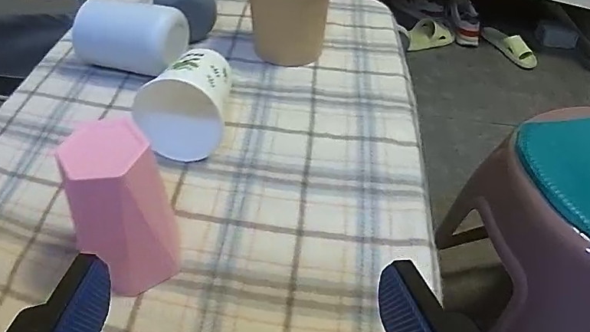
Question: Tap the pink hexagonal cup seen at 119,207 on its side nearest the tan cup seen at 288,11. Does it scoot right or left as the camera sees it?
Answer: left

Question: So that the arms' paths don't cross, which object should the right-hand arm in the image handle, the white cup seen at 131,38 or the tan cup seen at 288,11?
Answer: the tan cup

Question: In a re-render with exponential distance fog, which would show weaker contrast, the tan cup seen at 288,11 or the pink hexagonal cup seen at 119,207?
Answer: the tan cup

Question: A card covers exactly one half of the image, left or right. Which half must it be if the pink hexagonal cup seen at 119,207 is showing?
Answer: right

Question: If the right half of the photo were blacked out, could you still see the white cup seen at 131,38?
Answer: yes

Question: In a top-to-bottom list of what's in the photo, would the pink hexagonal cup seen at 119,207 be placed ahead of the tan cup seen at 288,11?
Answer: no

